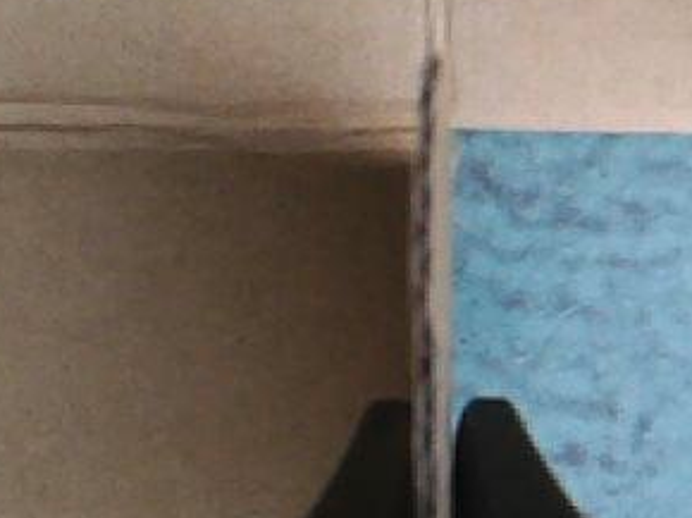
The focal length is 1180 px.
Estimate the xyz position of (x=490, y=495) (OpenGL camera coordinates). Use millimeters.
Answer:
(12, -19, -98)

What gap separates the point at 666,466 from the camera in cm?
19.1

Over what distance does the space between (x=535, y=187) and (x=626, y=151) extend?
1.5 centimetres

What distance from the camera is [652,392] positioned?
0.188 metres

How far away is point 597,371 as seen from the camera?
7.31 inches

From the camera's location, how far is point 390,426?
0.366 ft

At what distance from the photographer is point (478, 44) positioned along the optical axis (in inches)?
6.41

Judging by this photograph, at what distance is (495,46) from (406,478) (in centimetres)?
8.0

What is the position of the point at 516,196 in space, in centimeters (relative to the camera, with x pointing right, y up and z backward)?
(2.6, 0.9, -17.8)

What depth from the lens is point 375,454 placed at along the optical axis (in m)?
0.106

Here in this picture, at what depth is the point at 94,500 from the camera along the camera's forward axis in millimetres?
168

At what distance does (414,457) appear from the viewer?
10.5 cm

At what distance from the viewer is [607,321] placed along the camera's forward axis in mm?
184

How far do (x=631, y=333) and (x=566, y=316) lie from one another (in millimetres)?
11

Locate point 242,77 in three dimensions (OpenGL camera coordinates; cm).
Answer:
(-1.4, 2.5, -16.0)
